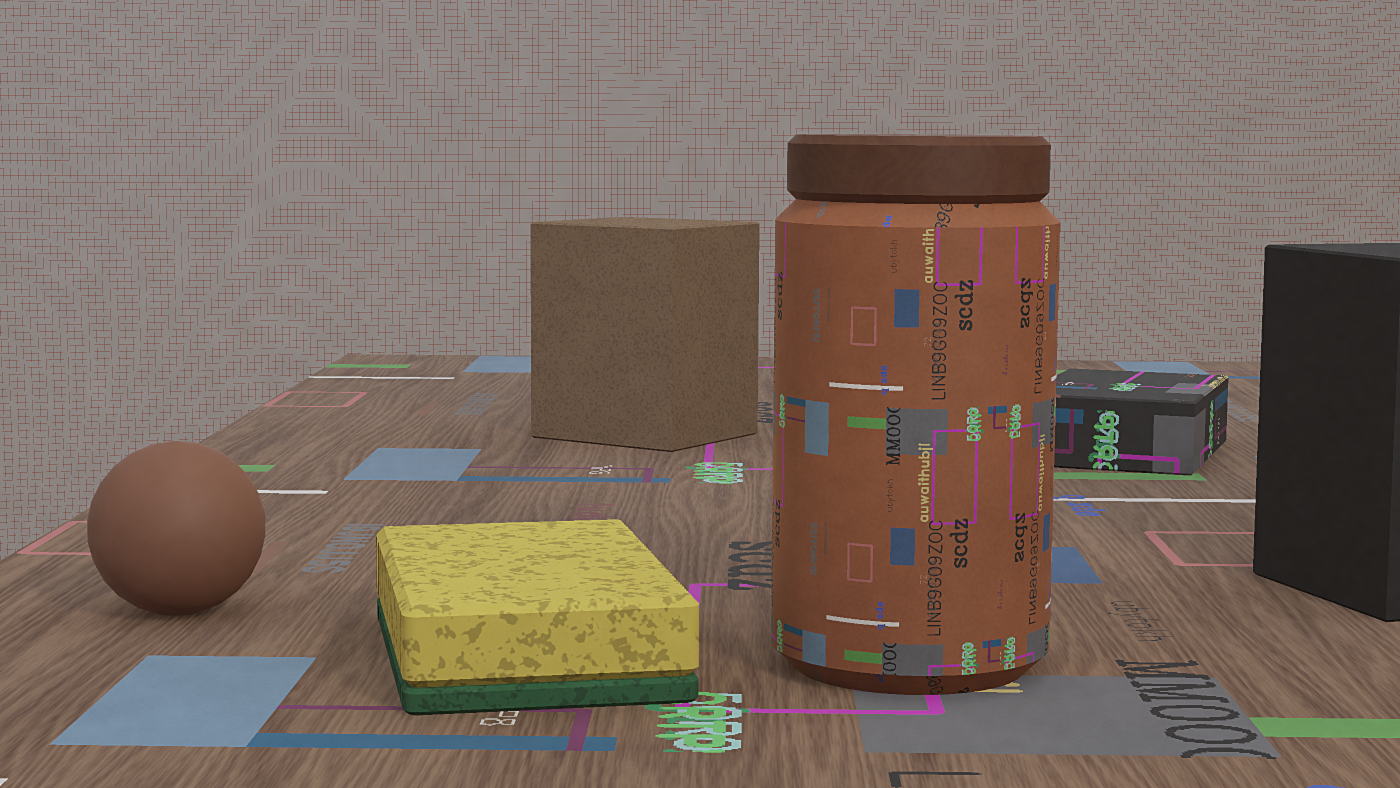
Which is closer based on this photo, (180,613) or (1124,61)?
(180,613)

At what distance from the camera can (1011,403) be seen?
1.664ft

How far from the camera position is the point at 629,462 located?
859 mm

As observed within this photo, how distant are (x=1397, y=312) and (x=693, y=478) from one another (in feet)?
1.003

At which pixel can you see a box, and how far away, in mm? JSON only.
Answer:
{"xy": [644, 331], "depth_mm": 886}

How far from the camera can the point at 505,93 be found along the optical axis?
3.874 meters

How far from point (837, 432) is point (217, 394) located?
3.404 m

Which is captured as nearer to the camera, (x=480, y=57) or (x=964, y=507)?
(x=964, y=507)

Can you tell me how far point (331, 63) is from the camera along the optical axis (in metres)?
3.789

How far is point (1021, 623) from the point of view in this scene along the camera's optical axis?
20.34 inches

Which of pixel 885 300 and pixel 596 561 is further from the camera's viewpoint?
pixel 596 561

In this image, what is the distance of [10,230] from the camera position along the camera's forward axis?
3.683 metres

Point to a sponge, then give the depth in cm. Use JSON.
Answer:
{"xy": [532, 618], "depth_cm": 49.6}

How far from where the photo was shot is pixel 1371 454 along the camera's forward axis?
596 millimetres

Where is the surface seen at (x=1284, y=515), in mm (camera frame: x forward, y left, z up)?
(637, -166, -34)

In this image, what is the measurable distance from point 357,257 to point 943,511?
3406 millimetres

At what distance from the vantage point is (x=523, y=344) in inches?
154.93

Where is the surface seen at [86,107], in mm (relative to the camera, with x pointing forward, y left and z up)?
(3692, 1008, 471)

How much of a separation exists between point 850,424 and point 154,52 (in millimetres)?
3386
